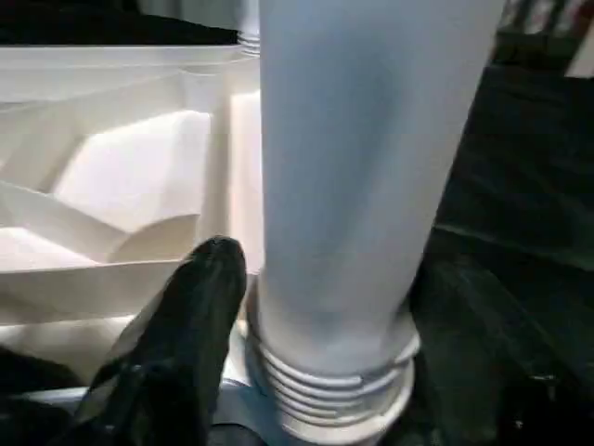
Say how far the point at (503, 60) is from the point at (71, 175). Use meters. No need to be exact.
They're about 1.09 m apart.
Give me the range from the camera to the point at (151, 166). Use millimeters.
254 mm.
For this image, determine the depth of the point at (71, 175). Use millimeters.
Close to 245 mm.
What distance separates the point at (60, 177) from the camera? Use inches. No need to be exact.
10 in.
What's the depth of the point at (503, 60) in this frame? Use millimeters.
Approximately 970 mm.
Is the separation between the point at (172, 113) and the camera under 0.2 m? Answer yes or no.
No.
